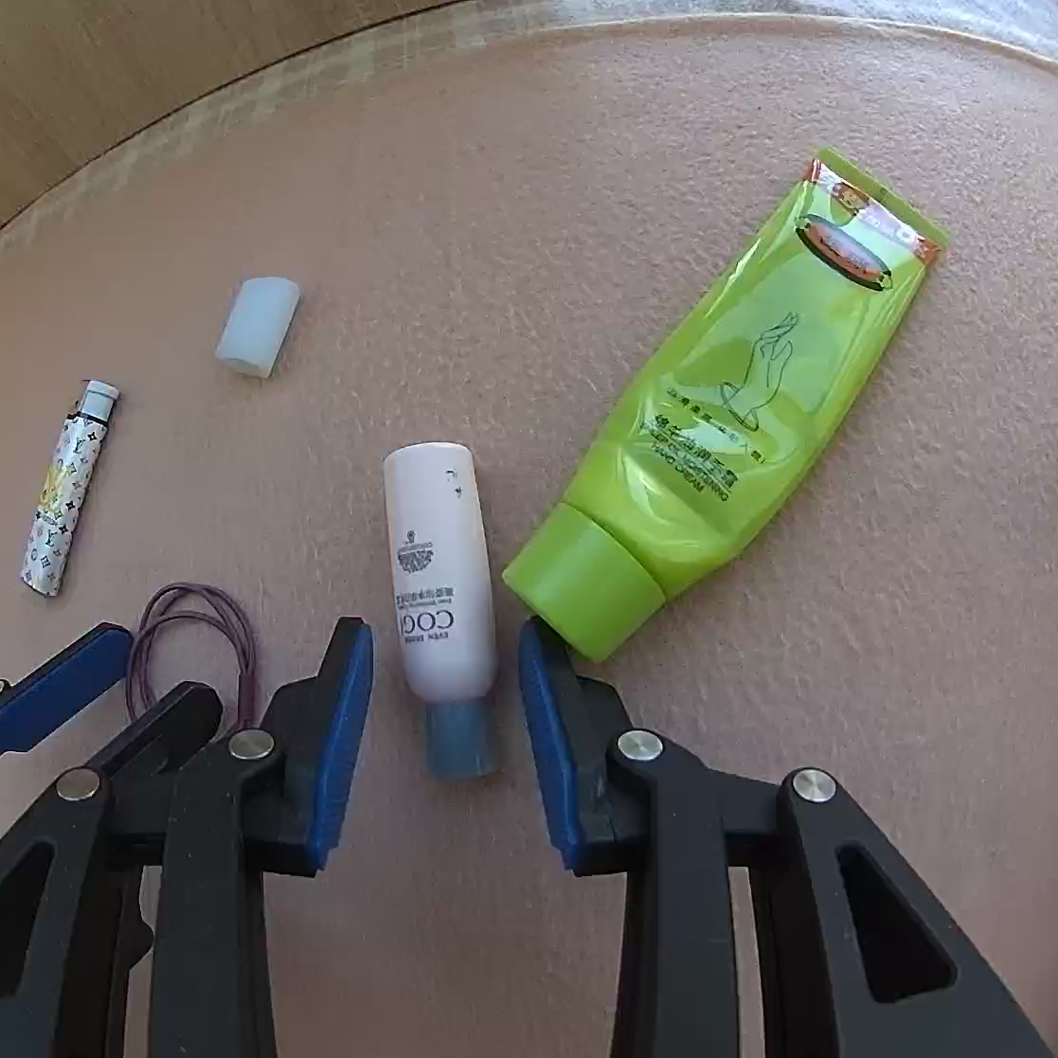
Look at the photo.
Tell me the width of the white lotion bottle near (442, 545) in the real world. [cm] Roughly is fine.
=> 2 cm
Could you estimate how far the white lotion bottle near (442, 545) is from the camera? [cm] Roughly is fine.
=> 12 cm
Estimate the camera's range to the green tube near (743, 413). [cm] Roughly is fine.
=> 11 cm
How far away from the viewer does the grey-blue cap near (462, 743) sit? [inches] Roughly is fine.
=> 4 in
